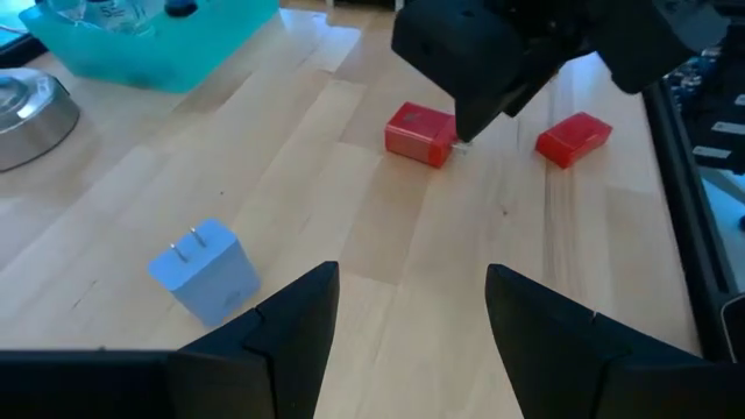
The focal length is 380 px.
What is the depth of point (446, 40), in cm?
17.2
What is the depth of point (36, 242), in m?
0.290
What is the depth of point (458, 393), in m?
0.214
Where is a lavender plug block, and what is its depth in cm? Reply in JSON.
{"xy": [208, 270], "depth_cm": 21.2}
